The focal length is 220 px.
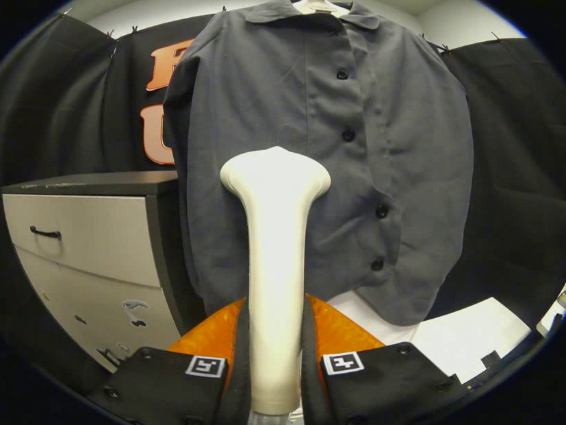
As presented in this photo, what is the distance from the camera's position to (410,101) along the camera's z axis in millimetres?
244

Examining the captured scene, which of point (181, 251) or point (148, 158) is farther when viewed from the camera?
point (148, 158)

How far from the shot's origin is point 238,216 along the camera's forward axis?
9.73 inches

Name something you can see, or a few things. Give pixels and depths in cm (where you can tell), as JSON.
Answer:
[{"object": "cabinet", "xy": [91, 254], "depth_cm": 26.4}, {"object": "grey shirt", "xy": [323, 158], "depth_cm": 25.2}, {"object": "steamer", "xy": [276, 262], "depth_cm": 13.5}, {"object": "hanger", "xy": [318, 1]}]

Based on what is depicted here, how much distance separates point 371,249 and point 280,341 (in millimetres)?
196

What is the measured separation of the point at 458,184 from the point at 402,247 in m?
0.14

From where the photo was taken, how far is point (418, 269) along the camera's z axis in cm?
26.8

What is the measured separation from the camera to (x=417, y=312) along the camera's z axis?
10.97 inches

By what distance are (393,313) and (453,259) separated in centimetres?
13.3

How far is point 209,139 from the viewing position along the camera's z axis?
0.23m

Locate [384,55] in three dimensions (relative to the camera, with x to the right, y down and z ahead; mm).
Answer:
(158, -270, 231)

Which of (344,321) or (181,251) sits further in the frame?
(181,251)

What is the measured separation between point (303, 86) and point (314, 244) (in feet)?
0.74

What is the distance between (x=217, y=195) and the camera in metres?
0.24

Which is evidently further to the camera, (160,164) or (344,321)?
(160,164)

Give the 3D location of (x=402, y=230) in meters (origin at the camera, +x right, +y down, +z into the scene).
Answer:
(0.157, 0.028, 0.266)

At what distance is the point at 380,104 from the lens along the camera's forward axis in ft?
0.79

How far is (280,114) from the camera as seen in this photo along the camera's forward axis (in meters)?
0.24
